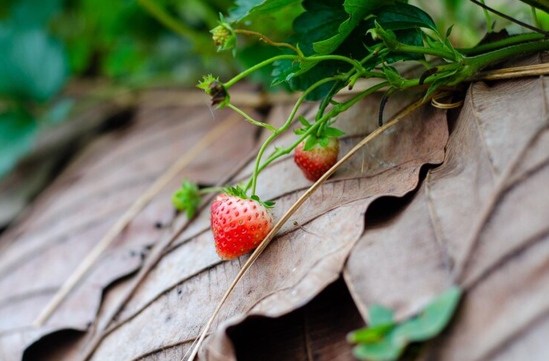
Question: For a two-finger grasp, how wide is the thin dry stalk at (130,216) (cm)? Leave out the unit.
Answer: 0.5

Question: Determine the physical width of the green stem at (292,58). Report lengths in cm. Leave out the unit.
Answer: 0.2

Question: will need to grip the strawberry at (239,223), how wide is it
Report lengths in cm. Leave out the unit.
Answer: 2.5

Question: Figure out whether the strawberry stem at (251,118) or the thin dry stalk at (130,216) is nearer the camera.
Answer: strawberry stem

Question: Which has the lower depth value, the green leaf at (429,319) or the strawberry at (239,223)?
Answer: green leaf

Question: Distance of the green stem at (292,58) from the lens (cm)? Leave out the unit.
Answer: 32.7

